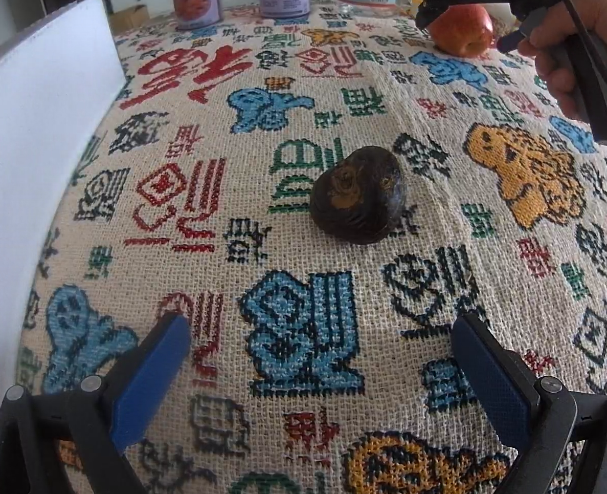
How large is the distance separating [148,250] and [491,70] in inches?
12.85

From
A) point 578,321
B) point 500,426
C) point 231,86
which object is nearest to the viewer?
point 500,426

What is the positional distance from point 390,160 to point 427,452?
0.112m

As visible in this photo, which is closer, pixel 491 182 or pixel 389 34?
pixel 491 182

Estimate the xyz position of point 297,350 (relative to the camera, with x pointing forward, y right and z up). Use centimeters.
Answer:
(11.1, -0.2, -3.8)

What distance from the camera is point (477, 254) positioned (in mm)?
128

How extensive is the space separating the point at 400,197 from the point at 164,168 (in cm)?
13.0

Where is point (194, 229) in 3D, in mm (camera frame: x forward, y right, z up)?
(142, -51, 8)

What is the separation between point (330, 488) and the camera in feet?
0.270

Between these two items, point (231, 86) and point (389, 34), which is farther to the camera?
point (389, 34)

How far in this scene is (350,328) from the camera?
0.114 meters

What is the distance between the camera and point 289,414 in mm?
98

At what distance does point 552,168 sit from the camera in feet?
0.512

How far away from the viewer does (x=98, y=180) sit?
0.166 metres

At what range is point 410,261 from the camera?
12.8 cm

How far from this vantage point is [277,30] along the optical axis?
0.288 m

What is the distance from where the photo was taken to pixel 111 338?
113mm

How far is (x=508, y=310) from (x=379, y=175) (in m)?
0.080

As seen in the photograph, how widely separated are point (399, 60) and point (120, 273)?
0.268 meters

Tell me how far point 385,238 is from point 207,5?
368mm

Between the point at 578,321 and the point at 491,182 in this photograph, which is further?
the point at 491,182

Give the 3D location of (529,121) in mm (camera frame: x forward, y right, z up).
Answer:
(187, 177, 96)

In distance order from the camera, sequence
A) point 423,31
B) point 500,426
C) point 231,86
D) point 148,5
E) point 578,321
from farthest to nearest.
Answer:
point 148,5, point 423,31, point 231,86, point 578,321, point 500,426
